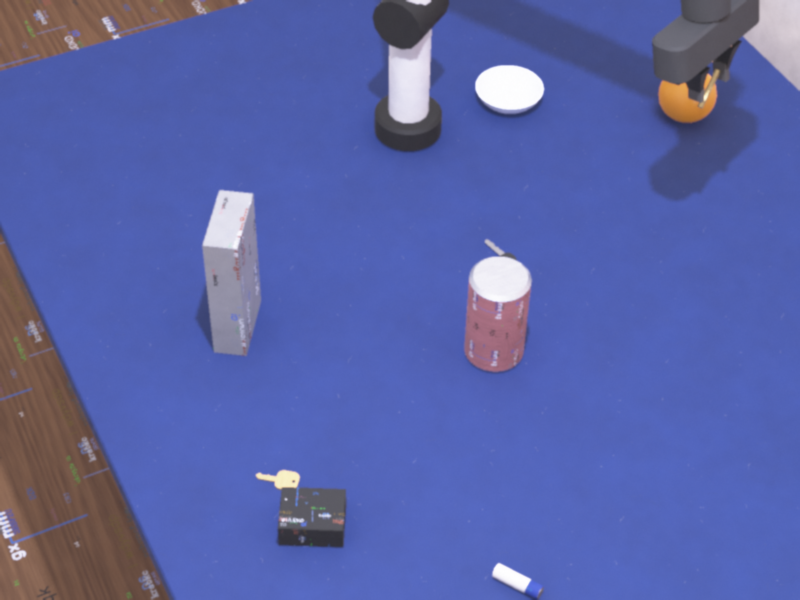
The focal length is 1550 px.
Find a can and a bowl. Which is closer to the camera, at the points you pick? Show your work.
Can: pixel (497, 313), depth ≈ 164.1 cm
Bowl: pixel (509, 89), depth ≈ 204.3 cm
Comparison: 164.1 < 204.3
Closer: can
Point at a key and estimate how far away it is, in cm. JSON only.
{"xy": [281, 479], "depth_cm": 160.8}
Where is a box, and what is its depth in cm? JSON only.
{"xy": [232, 272], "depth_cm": 162.9}
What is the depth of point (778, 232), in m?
1.874
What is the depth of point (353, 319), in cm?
176.6
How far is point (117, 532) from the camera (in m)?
2.376
